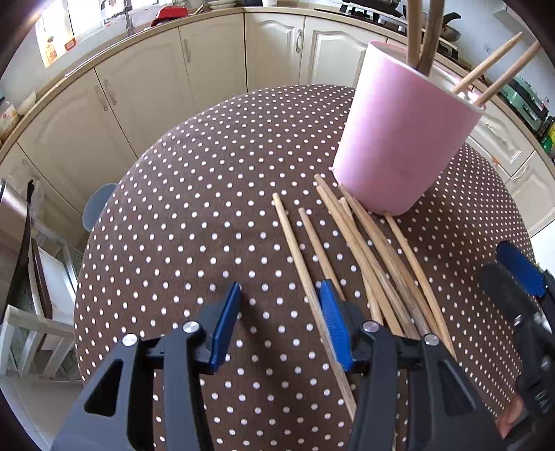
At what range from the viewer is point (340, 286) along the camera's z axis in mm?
122

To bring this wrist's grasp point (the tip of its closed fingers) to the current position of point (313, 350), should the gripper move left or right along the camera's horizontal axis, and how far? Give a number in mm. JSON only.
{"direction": "right", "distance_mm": 20}

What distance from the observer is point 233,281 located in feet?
0.40

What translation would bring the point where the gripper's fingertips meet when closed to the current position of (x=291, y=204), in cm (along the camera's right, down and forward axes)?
(0.9, -5.5, 1.7)

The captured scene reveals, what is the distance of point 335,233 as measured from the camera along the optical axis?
13.9 centimetres

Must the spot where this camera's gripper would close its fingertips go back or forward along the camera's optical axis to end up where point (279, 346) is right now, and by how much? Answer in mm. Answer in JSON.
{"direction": "back", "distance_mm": 25}

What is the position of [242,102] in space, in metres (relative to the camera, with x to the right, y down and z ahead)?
(-0.041, -0.150, 0.210)

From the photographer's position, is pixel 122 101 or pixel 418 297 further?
pixel 122 101

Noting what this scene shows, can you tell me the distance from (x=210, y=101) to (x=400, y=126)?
130.5cm

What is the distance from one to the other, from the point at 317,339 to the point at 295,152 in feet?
0.47

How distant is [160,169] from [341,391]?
21.3cm

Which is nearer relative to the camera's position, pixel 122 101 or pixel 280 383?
pixel 280 383

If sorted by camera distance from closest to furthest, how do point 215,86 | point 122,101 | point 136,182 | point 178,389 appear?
point 178,389
point 136,182
point 122,101
point 215,86

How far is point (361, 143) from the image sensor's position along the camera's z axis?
11.4cm

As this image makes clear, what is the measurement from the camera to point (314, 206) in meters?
0.15

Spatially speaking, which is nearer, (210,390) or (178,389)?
(178,389)

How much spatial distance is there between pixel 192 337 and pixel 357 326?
6.6cm

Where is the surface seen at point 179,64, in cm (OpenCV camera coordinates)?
(-48.3, -82.2, 71.1)

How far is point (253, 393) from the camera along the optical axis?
0.09 m

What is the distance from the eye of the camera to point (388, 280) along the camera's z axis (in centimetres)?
12.1

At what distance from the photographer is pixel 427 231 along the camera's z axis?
142mm

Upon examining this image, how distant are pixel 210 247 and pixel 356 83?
1071 millimetres

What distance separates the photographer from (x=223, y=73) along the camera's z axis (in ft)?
3.20

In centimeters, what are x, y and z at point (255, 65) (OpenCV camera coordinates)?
(-14.6, -104.0, 102.2)

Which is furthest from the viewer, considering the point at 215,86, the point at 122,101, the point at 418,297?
the point at 215,86

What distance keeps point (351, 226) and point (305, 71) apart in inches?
45.56

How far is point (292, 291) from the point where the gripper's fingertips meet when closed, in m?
0.01
